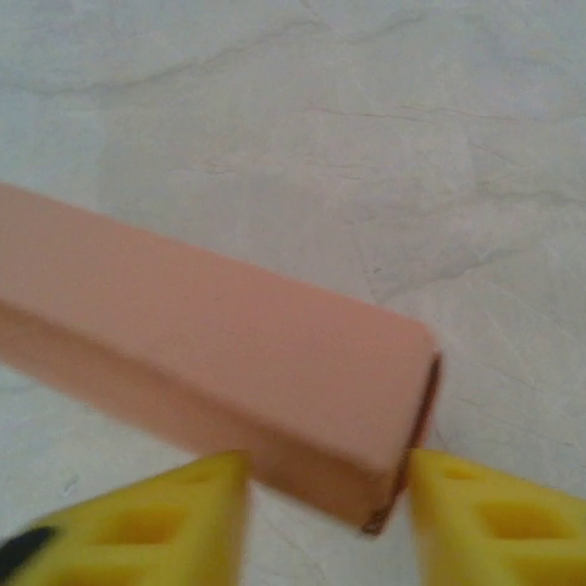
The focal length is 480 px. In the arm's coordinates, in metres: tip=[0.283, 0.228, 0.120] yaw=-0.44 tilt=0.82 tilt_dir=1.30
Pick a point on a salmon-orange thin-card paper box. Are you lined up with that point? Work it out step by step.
Salmon-orange thin-card paper box: pixel (210, 350)
Spot straight below the gripper: (331, 475)
Gap right in the image ≈ -0.027 m
Gap up in the image ≈ 0.026 m
Image right, in the arm's axes = (cos(yaw), sin(yaw)) = (cos(-0.44), sin(-0.44)) = (0.905, -0.426)
Image up, in the arm's axes = (-sin(yaw), cos(yaw)) = (0.426, 0.905)
Move = gap right × image right + gap up × image up = -0.027 × (0.905, -0.426) + 0.026 × (0.426, 0.905) = (-0.013, 0.035) m
Goal = tip + move = (0.283, 0.228) + (-0.013, 0.035) = (0.270, 0.263) m
Length of the move = √((-0.013)² + 0.035²) = 0.037 m
Lined up (within 0.02 m)? 0.037 ≥ 0.02, so no
